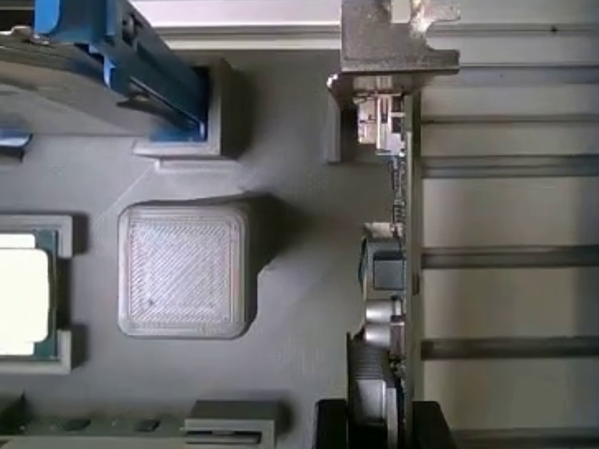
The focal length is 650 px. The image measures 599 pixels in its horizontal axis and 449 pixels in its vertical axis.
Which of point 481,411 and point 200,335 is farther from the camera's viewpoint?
point 481,411

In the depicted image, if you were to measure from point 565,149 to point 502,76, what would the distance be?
4.2cm

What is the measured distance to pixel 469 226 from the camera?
0.926 ft

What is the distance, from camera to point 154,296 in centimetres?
14.0

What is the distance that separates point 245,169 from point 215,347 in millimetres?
77

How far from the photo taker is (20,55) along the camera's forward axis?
139 mm

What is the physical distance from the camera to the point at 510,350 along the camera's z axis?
0.932 ft

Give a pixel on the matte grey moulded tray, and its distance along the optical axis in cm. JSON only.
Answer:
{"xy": [287, 339], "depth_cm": 28.3}

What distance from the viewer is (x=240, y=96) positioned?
0.887ft

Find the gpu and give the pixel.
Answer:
[398,197]

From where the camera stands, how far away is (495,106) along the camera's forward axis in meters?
0.278

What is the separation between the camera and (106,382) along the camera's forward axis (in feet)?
0.940

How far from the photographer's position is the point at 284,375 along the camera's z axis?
0.284 metres

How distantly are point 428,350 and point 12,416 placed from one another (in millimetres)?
176

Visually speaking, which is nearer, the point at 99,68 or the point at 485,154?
the point at 99,68

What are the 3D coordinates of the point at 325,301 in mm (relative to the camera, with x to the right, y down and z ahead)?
(12, 33, 282)

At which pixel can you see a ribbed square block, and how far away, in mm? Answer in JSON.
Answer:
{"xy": [187, 268], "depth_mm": 139}

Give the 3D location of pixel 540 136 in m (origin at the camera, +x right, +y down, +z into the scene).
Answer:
(0.106, -0.039, 0.278)

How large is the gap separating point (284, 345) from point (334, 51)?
0.420ft
